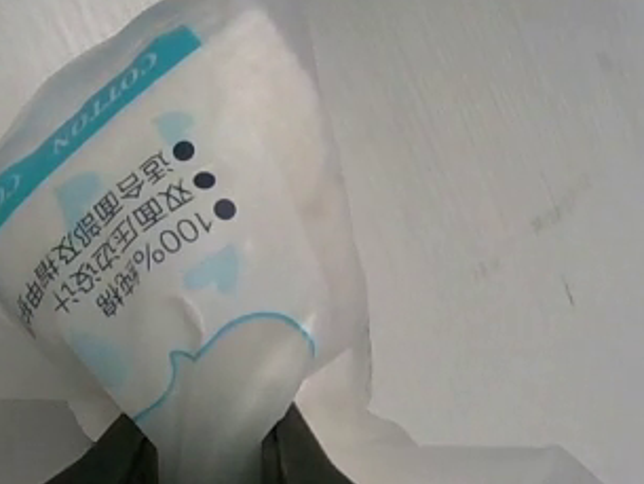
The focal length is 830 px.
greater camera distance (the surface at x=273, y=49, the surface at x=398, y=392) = the surface at x=398, y=392
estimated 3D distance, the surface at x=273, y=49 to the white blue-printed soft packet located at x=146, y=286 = 4.1 cm
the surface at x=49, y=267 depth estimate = 12.1 cm
